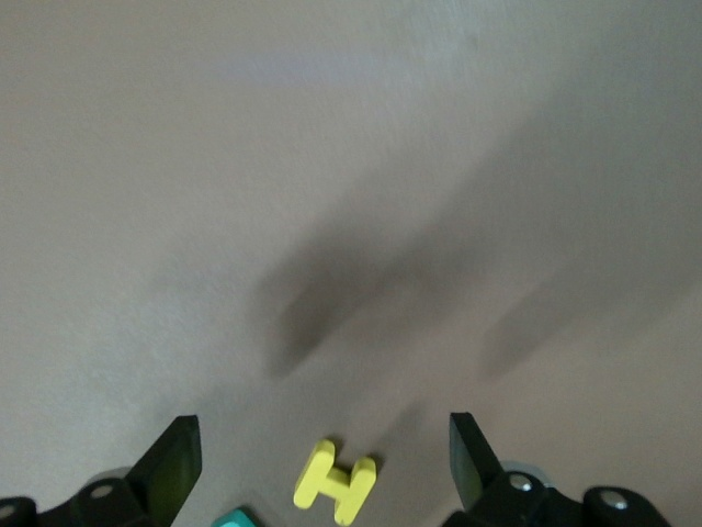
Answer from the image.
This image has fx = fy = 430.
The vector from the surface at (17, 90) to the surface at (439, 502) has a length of 0.245 m.
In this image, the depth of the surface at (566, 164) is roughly 0.159 m.
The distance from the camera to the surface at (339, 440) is 0.188 m.
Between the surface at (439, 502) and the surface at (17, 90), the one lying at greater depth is the surface at (439, 502).
